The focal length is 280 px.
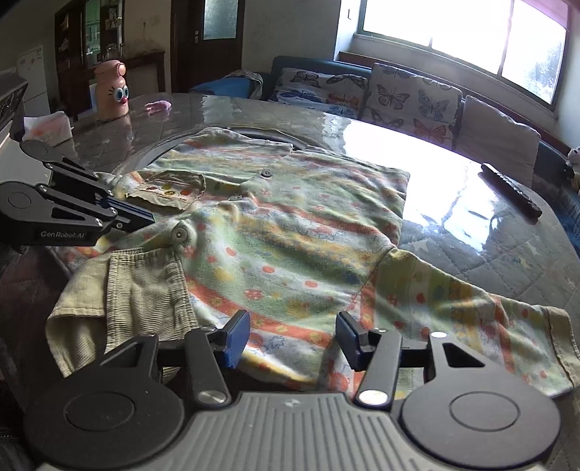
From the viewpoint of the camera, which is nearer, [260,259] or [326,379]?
[326,379]

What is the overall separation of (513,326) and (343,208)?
210 mm

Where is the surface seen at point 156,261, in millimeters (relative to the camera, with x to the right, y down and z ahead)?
(-102, 19, 194)

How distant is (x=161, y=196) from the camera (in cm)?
27.2

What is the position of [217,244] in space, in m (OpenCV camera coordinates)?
(-0.058, 0.007, 0.217)

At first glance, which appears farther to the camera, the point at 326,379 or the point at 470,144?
the point at 470,144

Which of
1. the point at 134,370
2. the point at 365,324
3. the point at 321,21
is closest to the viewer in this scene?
the point at 134,370

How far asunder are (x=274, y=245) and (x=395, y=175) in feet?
0.700

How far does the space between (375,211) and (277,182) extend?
0.118 meters

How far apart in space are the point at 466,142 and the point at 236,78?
1.522 meters

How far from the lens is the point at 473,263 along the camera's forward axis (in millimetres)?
245

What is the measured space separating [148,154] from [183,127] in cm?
11.7

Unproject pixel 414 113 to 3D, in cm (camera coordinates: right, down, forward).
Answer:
(76.6, -76.8, 146.6)

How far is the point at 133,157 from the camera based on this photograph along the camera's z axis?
14.34 inches

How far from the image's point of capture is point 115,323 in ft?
0.480

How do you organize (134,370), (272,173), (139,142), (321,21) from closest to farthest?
(134,370), (272,173), (139,142), (321,21)

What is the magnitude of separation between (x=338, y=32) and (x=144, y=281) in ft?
7.108

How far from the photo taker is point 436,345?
7.5cm

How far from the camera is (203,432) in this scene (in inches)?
1.64

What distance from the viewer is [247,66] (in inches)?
77.61

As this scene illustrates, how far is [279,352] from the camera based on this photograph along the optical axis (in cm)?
15.0

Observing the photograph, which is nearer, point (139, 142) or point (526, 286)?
point (526, 286)

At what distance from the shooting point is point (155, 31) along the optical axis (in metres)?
2.003
